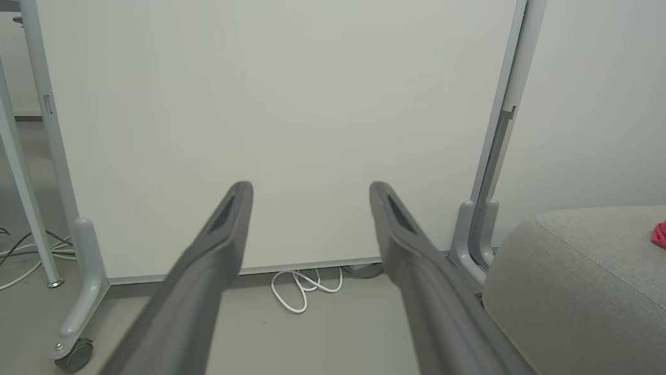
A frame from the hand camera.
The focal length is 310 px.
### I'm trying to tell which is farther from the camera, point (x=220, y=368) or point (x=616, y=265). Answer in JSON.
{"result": "point (x=220, y=368)"}

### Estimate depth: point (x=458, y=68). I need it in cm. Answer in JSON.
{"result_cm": 70.3}

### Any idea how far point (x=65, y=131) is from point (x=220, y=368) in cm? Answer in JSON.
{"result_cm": 57.3}

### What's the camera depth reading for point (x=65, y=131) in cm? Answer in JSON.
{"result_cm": 58.0}

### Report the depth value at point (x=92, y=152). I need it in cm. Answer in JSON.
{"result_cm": 60.8}

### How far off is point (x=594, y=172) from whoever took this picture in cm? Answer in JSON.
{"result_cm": 92.7}

